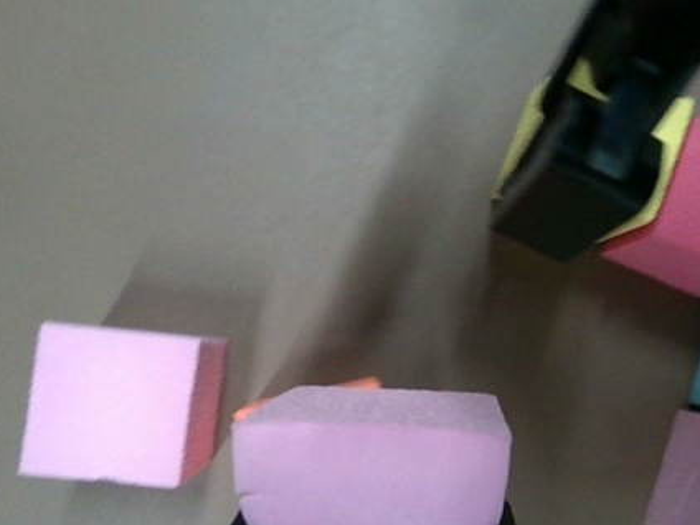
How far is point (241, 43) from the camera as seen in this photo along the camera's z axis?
0.341 metres

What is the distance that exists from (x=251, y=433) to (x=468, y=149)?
0.233 meters

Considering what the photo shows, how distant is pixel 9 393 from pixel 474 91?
27.6 centimetres

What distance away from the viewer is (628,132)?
0.166m

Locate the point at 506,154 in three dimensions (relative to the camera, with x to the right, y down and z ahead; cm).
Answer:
(8.2, -5.6, 33.2)

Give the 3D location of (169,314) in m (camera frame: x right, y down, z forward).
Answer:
(-0.088, 0.026, 0.324)

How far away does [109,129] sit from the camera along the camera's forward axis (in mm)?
336

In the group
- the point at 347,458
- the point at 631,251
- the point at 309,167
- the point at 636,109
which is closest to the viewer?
the point at 347,458

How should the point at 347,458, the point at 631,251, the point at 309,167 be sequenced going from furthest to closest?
1. the point at 309,167
2. the point at 631,251
3. the point at 347,458

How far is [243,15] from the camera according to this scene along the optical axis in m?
0.342

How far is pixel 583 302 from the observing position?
0.323 meters

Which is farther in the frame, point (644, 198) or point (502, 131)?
point (502, 131)

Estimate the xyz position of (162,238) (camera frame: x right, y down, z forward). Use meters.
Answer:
(-0.092, -0.011, 0.328)

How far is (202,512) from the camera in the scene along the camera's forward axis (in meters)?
0.312

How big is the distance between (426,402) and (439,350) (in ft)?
0.559

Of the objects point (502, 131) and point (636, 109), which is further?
point (502, 131)

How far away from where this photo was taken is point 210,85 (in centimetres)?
33.8

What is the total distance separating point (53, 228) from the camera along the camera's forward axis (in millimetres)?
330

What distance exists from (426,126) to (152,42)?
14.4 cm

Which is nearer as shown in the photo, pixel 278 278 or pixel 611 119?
pixel 611 119

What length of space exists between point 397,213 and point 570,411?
13.6 cm

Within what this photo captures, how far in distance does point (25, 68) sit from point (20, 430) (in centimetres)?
17.7

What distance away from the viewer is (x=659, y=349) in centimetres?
32.0
